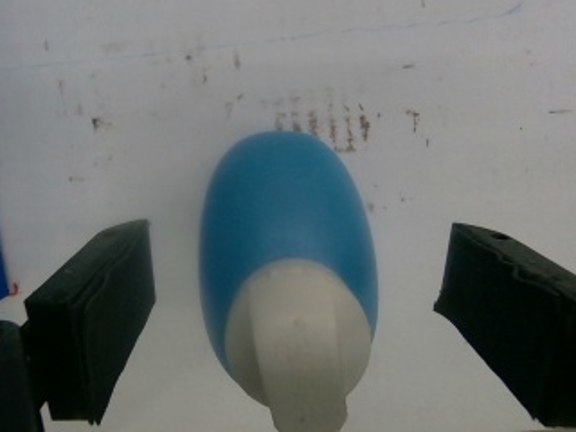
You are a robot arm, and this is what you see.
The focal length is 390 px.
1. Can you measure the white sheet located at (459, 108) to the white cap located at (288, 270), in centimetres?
around 22.8 centimetres
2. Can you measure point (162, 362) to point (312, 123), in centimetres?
around 20.4 centimetres
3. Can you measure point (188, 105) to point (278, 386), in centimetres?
around 21.9 centimetres
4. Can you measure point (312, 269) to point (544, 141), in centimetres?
around 25.8 centimetres
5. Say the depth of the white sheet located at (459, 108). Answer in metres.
around 0.271 metres
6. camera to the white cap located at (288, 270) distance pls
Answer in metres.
around 0.093 metres
